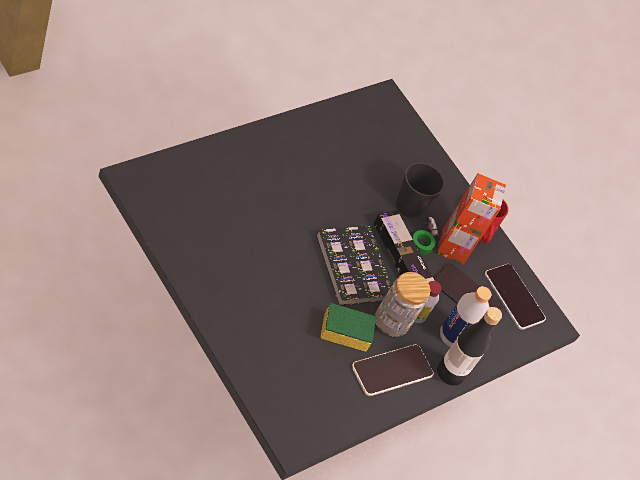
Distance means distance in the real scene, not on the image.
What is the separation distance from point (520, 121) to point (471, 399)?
1.021 metres

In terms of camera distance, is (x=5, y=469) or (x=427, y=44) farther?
(x=427, y=44)

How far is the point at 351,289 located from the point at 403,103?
56.9 centimetres

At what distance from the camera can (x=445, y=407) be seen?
138.05 inches

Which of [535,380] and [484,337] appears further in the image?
[535,380]

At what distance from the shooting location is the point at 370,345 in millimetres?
2745

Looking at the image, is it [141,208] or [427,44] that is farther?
[427,44]

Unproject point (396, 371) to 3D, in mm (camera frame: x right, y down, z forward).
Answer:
(152, 261, 2717)

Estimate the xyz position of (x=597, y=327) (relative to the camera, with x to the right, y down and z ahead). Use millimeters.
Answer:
(771, 243, 3801)

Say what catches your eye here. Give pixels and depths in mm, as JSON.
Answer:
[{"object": "phone", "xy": [392, 370], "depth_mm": 2716}, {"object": "sponge", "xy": [348, 327], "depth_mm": 2704}]

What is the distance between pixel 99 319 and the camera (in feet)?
11.028

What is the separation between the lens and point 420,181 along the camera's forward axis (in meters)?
2.963

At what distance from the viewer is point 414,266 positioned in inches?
111.89

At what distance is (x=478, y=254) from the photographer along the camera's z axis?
2960 mm

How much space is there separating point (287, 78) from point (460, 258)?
1.257 meters

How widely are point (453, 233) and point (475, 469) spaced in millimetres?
824

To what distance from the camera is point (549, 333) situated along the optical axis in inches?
113.89

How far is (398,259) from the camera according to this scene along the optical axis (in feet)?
9.378
